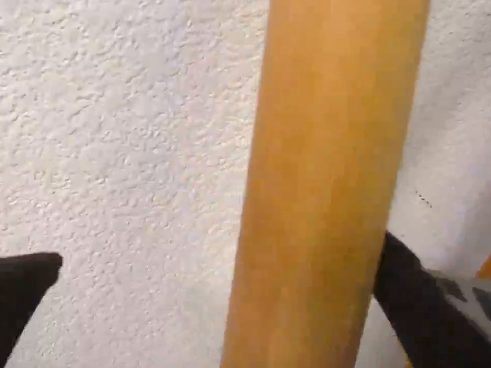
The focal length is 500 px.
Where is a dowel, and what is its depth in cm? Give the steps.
Position in the image: (342, 54)
Endpoints: (254, 128), (402, 148)
Apparent size = √((402 - 254)² + (148 - 128)²) = 149 px
Real size ≈ 2.9 cm
Depth = focal length × real size / apparent size = 500 × 2.9 / 149 = 9.7 cm
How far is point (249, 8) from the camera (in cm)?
18.5
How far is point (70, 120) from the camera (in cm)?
19.4
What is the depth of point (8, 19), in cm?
16.9
